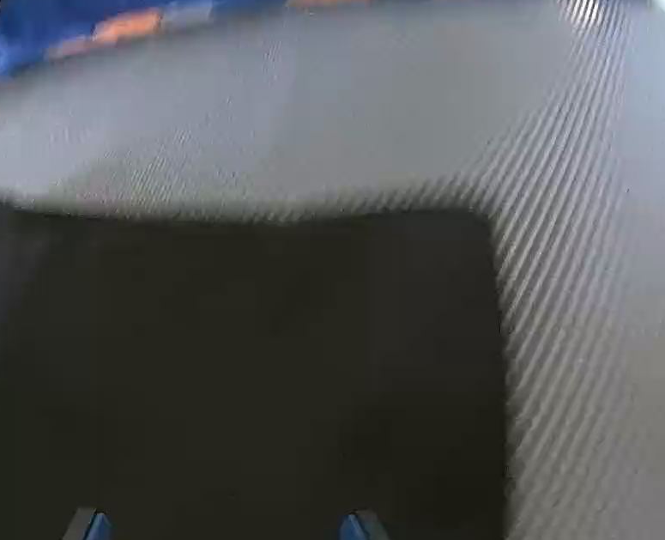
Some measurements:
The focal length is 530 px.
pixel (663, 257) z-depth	21.0 centimeters
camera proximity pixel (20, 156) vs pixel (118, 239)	pixel (118, 239)
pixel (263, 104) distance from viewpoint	31.9 centimeters
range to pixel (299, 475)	16.7 centimeters
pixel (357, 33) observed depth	36.4 centimeters
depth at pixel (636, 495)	14.8 centimeters
